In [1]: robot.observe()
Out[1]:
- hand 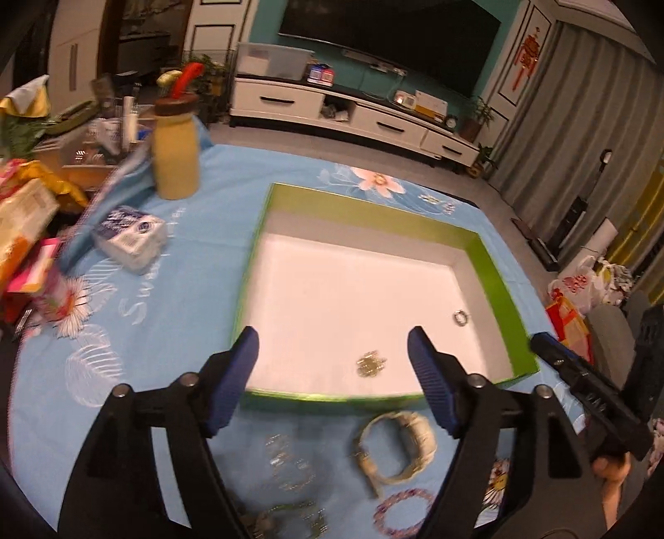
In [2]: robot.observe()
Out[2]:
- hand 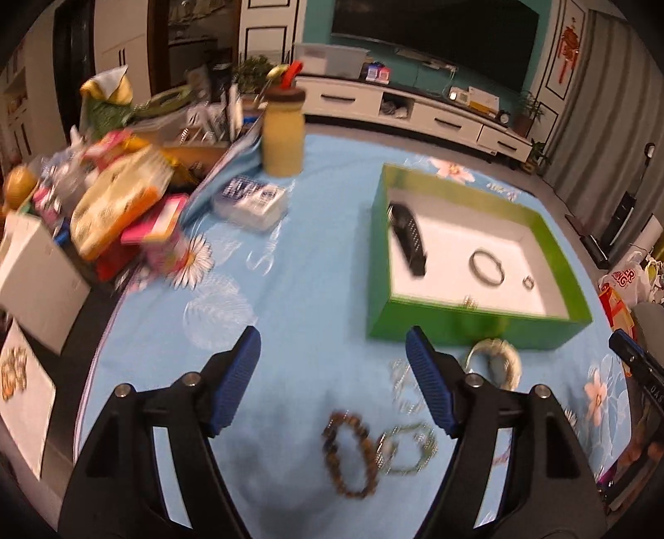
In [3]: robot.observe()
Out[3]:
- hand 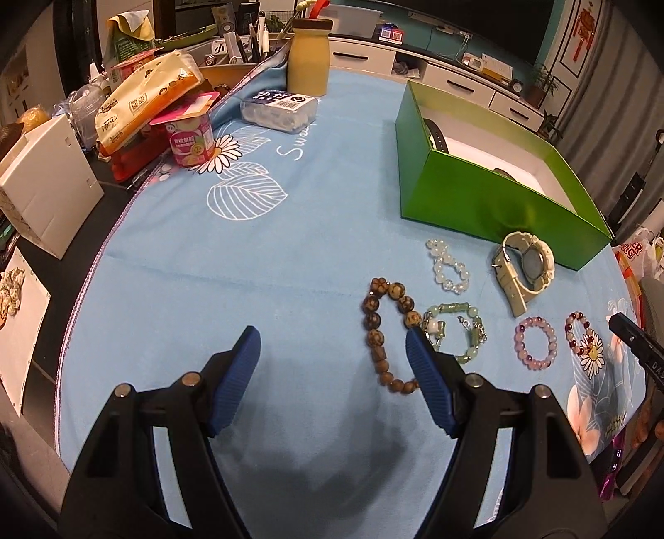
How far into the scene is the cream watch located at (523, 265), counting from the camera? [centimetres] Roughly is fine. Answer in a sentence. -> Seen from the camera, the cream watch located at (523, 265) lies at a depth of 21 centimeters.
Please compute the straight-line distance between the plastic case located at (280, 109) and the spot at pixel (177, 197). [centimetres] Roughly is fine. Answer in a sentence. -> From the plastic case located at (280, 109) to the spot at pixel (177, 197) it is 16 centimeters.
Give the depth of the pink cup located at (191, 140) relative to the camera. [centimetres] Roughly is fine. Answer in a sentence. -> The distance from the camera to the pink cup located at (191, 140) is 21 centimeters.
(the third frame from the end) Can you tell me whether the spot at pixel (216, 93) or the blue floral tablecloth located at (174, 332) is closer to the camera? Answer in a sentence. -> Of the spot at pixel (216, 93) and the blue floral tablecloth located at (174, 332), nearest the camera position is the blue floral tablecloth located at (174, 332).
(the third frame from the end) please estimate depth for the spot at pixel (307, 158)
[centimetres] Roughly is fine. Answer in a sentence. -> By my estimate, the spot at pixel (307, 158) is 46 centimeters from the camera.
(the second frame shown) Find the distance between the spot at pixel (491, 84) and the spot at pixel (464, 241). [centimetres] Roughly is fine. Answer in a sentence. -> The distance separating the spot at pixel (491, 84) and the spot at pixel (464, 241) is roughly 223 centimeters.
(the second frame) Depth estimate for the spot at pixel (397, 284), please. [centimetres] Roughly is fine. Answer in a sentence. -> The z-distance from the camera to the spot at pixel (397, 284) is 27 centimeters.
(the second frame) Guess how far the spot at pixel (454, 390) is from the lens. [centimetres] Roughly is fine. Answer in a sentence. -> The photo places the spot at pixel (454, 390) at a depth of 7 centimeters.
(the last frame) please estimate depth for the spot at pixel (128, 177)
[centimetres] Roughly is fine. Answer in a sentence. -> The spot at pixel (128, 177) lies at roughly 21 centimeters from the camera.
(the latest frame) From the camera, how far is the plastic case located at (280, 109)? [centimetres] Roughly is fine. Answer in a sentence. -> Seen from the camera, the plastic case located at (280, 109) lies at a depth of 26 centimeters.
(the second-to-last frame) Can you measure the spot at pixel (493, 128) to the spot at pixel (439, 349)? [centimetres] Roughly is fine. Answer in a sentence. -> The vector from the spot at pixel (493, 128) to the spot at pixel (439, 349) has a length of 213 centimeters.
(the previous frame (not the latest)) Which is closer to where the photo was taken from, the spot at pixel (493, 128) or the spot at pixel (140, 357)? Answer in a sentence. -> In the comparison between the spot at pixel (493, 128) and the spot at pixel (140, 357), the closer to the camera is the spot at pixel (140, 357).
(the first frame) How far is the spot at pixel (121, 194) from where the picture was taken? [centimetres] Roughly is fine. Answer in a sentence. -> The spot at pixel (121, 194) lies at roughly 22 centimeters from the camera.
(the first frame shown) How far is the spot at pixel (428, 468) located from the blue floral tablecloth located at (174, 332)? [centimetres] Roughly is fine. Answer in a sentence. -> The distance of the spot at pixel (428, 468) from the blue floral tablecloth located at (174, 332) is about 26 centimeters.
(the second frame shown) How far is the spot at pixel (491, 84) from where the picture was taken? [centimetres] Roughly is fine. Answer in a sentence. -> Along the camera's viewing axis, the spot at pixel (491, 84) is 147 centimeters out.
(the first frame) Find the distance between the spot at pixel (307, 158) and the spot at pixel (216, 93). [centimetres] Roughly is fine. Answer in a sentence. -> Taking depth into account, the spot at pixel (307, 158) and the spot at pixel (216, 93) are 155 centimeters apart.
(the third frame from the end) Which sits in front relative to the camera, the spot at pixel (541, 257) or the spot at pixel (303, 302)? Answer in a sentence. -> Of the spot at pixel (541, 257) and the spot at pixel (303, 302), the one in front from the camera's view is the spot at pixel (303, 302).
